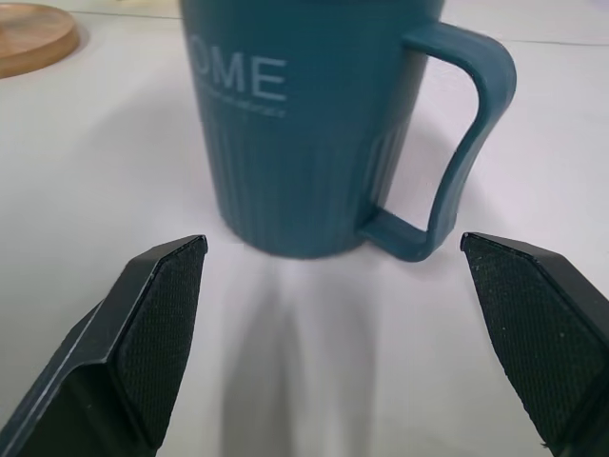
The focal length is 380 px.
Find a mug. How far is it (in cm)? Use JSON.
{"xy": [307, 85], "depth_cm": 9.4}
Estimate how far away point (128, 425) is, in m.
0.06
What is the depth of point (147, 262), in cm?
7.4
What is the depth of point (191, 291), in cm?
8.9
